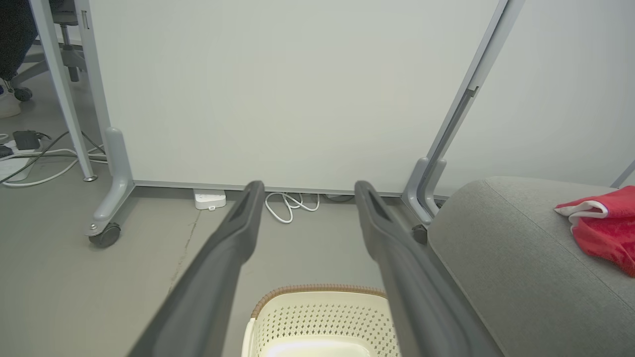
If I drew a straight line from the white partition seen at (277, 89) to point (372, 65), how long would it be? Going straight from the white partition seen at (277, 89) to point (372, 65) covers 10.4 in.
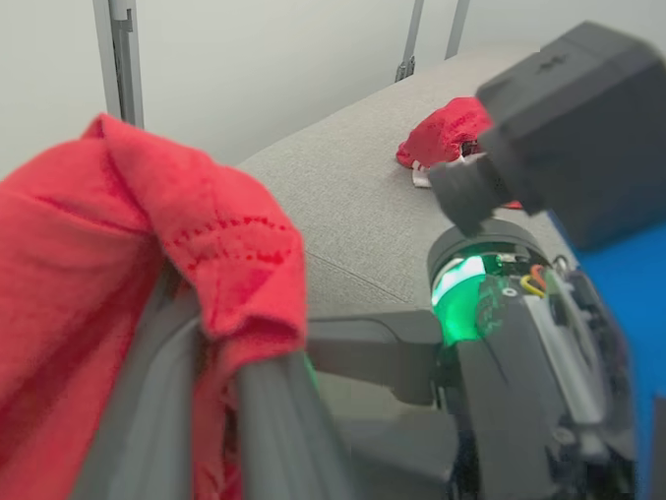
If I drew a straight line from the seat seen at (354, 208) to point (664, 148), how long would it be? Going straight from the seat seen at (354, 208) to point (664, 148) covers 17.3 in.
